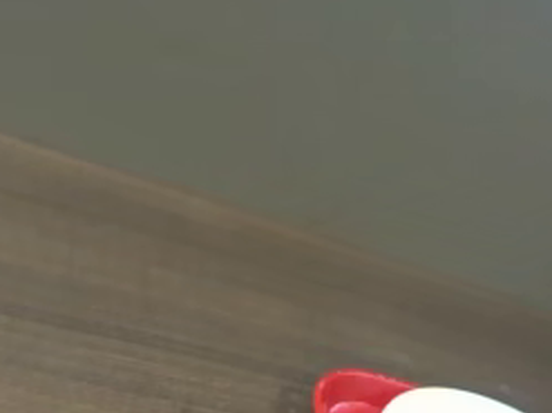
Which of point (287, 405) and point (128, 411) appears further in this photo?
point (287, 405)

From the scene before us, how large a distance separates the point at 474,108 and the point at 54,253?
35.6 centimetres

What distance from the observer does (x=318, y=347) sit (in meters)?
0.477

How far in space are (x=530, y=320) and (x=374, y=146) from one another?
22.8 cm

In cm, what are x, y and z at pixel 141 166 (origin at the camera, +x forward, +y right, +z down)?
(59.4, -11.0, -3.2)

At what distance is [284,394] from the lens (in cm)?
41.5

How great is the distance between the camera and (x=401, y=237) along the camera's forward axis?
25.83 inches

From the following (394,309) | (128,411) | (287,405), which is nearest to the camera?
(128,411)

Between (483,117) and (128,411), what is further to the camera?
(483,117)

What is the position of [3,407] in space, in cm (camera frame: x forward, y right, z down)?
(31.6, -12.4, 9.1)

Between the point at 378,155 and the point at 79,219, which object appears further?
the point at 378,155

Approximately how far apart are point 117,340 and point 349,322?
19.3 cm

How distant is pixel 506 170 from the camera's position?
0.639m

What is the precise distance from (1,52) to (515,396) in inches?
17.97

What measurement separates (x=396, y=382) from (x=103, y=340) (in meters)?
0.187

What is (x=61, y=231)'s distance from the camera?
1.547 feet

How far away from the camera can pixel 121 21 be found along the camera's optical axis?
0.542 meters

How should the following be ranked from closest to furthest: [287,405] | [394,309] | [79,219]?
[287,405] → [79,219] → [394,309]

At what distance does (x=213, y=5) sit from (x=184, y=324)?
9.63 inches

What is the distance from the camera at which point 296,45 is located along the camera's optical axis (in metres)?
0.567

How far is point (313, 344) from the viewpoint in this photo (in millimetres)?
477

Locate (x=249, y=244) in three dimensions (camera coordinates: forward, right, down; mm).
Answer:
(570, -22, 31)

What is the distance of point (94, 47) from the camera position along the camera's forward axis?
548 millimetres
